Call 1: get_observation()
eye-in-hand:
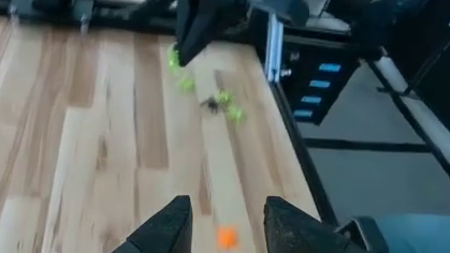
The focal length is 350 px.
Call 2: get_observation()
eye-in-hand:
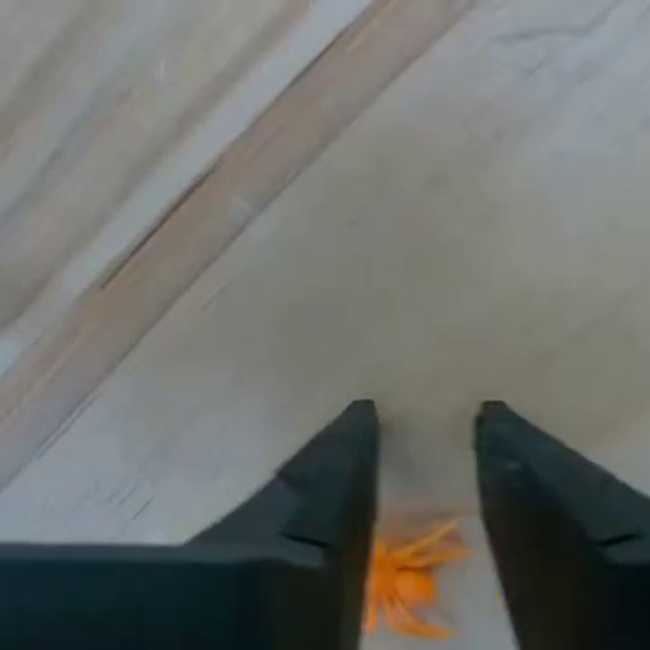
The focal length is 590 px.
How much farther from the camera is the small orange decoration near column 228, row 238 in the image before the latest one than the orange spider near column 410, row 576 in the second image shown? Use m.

0.268 metres

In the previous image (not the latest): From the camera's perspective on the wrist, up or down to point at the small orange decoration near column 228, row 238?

down

